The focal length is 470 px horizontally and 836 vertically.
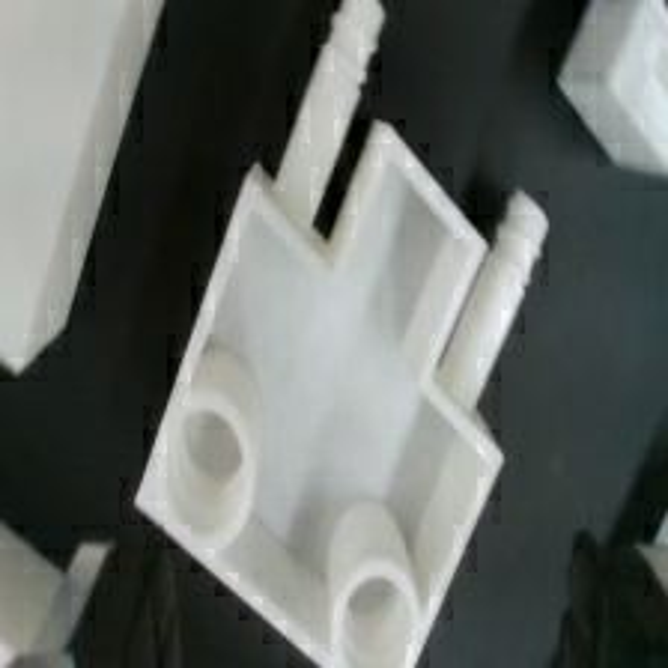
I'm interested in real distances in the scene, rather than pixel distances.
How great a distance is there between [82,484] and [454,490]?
142 mm

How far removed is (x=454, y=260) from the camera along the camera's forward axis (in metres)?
0.160

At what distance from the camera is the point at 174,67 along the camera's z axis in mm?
161

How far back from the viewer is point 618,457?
0.198 metres

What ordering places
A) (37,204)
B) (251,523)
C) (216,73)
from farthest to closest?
(251,523) > (216,73) > (37,204)

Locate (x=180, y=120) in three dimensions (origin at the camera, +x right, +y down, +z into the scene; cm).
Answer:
(-5.5, -4.1, 16.4)

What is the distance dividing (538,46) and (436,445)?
0.091m

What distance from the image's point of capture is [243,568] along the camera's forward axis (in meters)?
0.166

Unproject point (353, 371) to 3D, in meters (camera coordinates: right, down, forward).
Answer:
(0.006, 0.009, 0.181)

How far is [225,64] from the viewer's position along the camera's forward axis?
162 mm

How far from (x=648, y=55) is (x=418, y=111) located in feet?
0.232

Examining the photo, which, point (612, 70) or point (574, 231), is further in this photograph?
point (574, 231)

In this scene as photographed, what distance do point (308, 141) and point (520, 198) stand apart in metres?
0.074

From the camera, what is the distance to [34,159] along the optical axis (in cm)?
13.7

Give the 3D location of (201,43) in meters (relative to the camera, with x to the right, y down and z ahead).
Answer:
(-0.047, -0.055, 0.160)

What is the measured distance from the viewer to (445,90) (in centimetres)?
16.9

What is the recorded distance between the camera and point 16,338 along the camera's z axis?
14.4 cm

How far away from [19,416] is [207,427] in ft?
0.225

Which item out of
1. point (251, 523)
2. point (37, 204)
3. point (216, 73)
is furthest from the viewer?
point (251, 523)

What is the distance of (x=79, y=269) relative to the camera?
167mm

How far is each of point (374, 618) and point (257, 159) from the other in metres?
0.113

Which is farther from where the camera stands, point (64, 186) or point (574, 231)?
point (574, 231)

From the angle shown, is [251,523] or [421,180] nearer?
[421,180]
